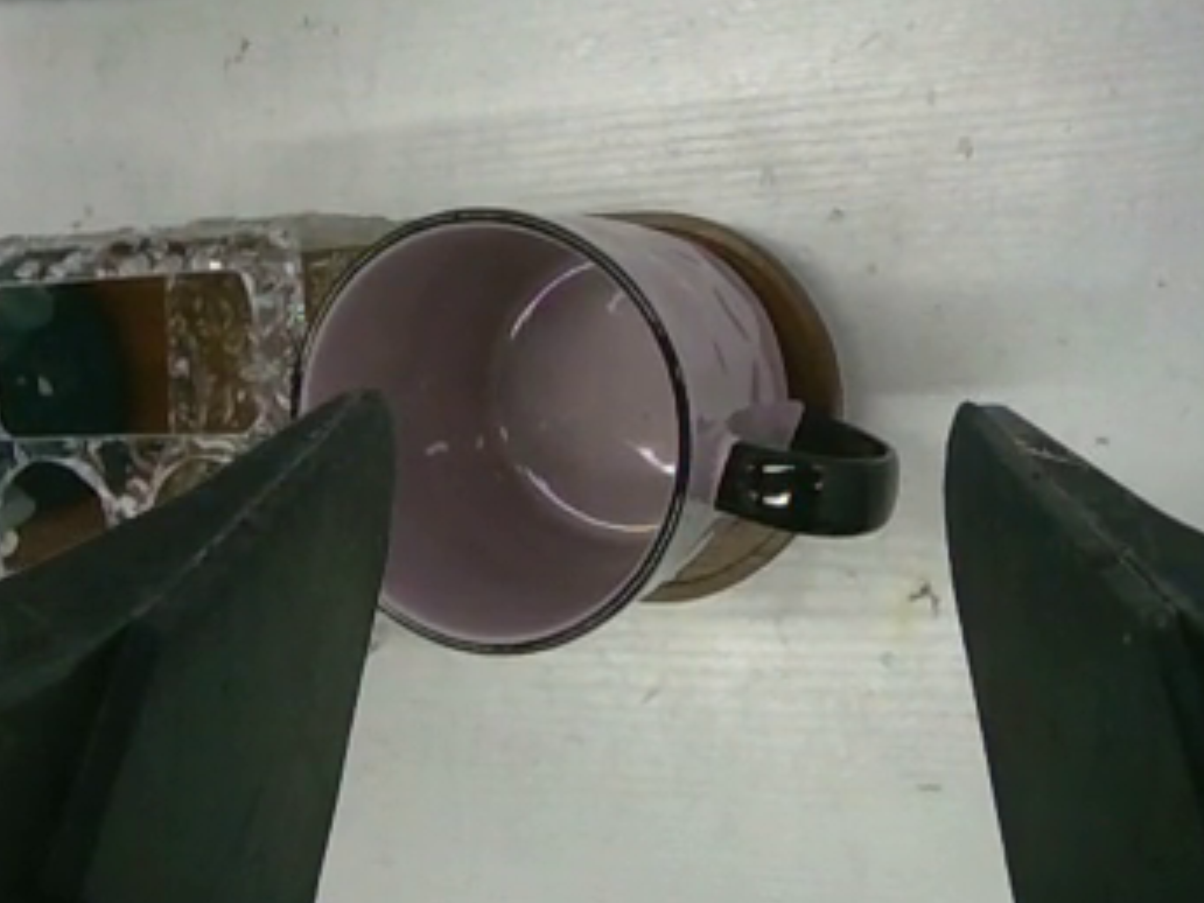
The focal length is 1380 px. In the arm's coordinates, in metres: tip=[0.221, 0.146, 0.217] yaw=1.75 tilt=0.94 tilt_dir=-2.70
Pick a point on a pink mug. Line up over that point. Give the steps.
Pink mug: at (582, 383)
Spot straight below the gripper: (964, 351)
Gap right in the image ≈ -0.093 m
Gap up in the image ≈ -0.009 m
Image right, in the arm's axes = (cos(yaw), sin(yaw)) = (cos(1.75), sin(1.75)) = (-0.178, 0.984)
Image up, in the arm's axes = (-sin(yaw), cos(yaw)) = (-0.984, -0.178)
Move = gap right × image right + gap up × image up = -0.093 × (-0.178, 0.984) + (-0.009) × (-0.984, -0.178) = (0.025, -0.090) m
Target = tip + move = (0.221, 0.146) + (0.025, -0.090) = (0.246, 0.056) m
Length of the move = √(0.025² + (-0.090)²) = 0.093 m
Already lined up (within 0.02 m)? 0.093 ≥ 0.02, so no
